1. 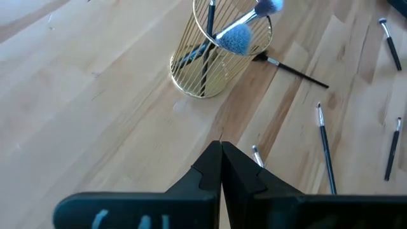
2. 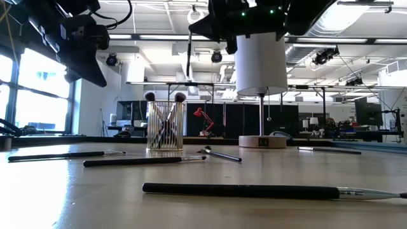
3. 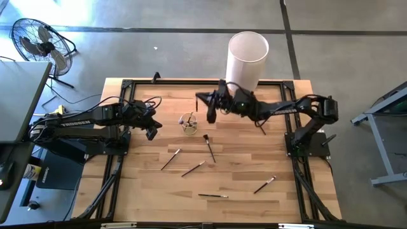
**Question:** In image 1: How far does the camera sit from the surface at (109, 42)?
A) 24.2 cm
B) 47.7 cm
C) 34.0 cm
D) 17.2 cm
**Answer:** A

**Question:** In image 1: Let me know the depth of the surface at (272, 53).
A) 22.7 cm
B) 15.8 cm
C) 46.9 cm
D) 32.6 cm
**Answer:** D

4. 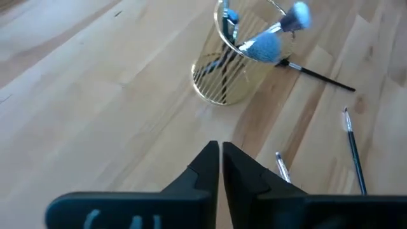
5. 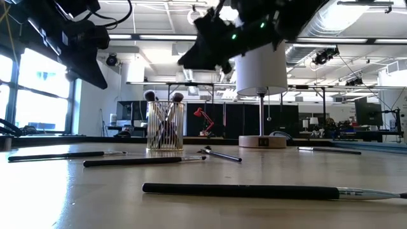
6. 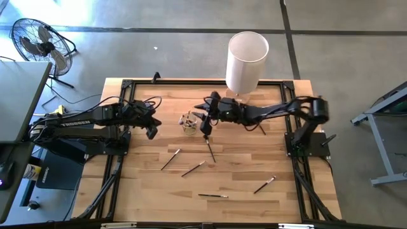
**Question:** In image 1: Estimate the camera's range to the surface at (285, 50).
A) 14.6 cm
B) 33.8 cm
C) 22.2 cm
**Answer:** B

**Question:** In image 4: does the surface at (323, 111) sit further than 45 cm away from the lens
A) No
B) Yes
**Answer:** A

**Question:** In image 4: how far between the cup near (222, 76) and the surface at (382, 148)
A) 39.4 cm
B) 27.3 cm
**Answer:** B

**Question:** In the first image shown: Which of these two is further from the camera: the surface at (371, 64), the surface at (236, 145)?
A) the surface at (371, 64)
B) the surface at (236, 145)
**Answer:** A

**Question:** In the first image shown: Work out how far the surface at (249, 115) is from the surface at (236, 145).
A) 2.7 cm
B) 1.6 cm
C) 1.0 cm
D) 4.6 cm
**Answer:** D

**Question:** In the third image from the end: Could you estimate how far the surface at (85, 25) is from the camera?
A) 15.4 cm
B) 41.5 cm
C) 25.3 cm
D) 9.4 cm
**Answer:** C

